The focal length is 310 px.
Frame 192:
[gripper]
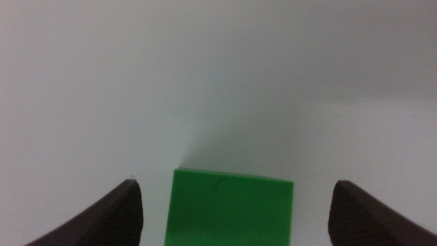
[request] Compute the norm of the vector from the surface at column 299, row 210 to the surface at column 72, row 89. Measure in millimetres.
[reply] 140
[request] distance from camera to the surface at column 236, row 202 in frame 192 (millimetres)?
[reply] 136
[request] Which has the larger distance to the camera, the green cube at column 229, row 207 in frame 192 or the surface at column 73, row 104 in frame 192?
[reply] surface at column 73, row 104 in frame 192
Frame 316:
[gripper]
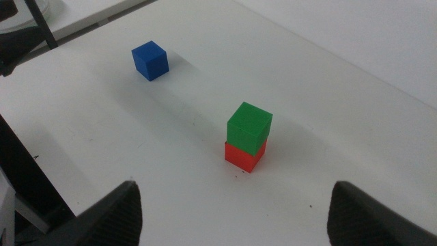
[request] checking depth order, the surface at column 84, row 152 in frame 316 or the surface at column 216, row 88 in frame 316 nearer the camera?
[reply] surface at column 84, row 152 in frame 316
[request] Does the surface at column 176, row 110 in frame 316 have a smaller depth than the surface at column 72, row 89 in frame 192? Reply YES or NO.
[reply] NO
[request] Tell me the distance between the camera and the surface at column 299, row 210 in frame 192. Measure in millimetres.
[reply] 172
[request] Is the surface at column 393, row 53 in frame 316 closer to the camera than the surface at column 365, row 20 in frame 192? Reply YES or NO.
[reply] NO
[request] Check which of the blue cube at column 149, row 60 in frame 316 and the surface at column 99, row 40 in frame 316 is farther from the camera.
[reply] surface at column 99, row 40 in frame 316
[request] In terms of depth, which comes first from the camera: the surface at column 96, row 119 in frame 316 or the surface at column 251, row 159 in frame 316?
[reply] surface at column 251, row 159 in frame 316
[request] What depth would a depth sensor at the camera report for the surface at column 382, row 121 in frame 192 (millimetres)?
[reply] 184
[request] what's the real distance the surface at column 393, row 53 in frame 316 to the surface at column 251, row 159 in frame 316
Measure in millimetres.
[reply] 364
